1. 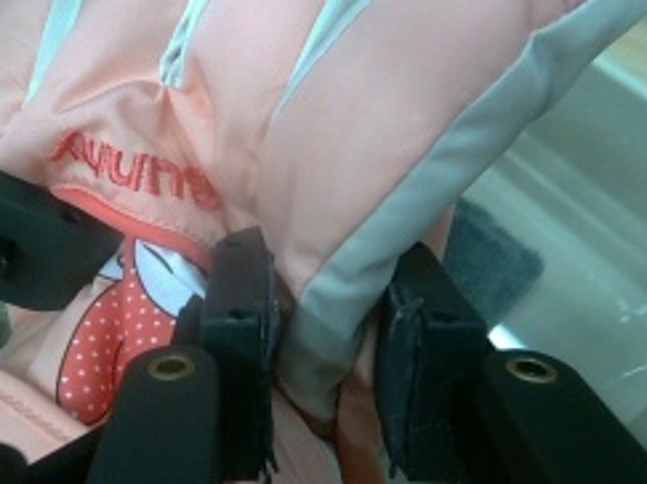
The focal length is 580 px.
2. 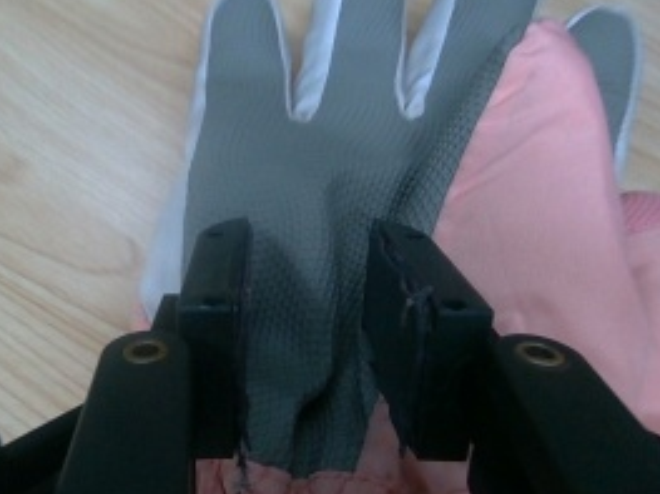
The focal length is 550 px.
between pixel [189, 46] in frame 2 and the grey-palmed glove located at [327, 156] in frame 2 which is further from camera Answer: Pixel [189, 46] in frame 2.
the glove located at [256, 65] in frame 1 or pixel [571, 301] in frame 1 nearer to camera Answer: The glove located at [256, 65] in frame 1.
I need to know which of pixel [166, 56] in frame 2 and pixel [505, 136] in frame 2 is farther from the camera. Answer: Pixel [166, 56] in frame 2.
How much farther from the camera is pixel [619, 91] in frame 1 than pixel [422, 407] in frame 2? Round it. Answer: 13cm.
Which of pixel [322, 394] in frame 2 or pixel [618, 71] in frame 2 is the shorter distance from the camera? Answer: Pixel [322, 394] in frame 2.
